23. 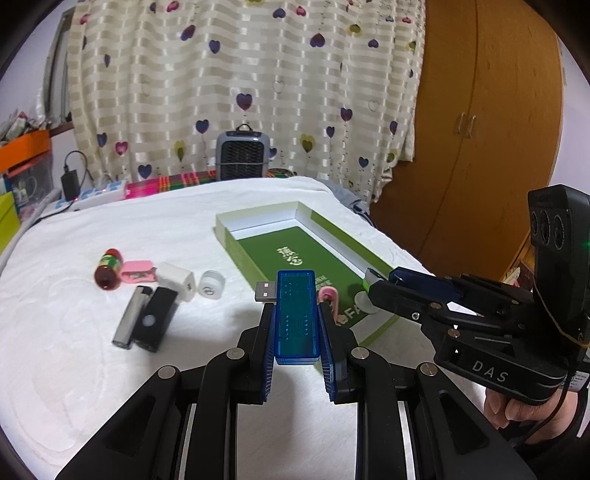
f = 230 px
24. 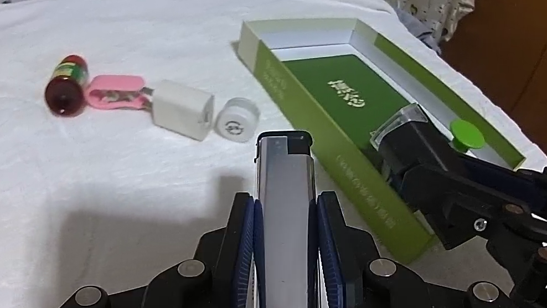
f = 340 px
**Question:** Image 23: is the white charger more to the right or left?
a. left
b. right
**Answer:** a

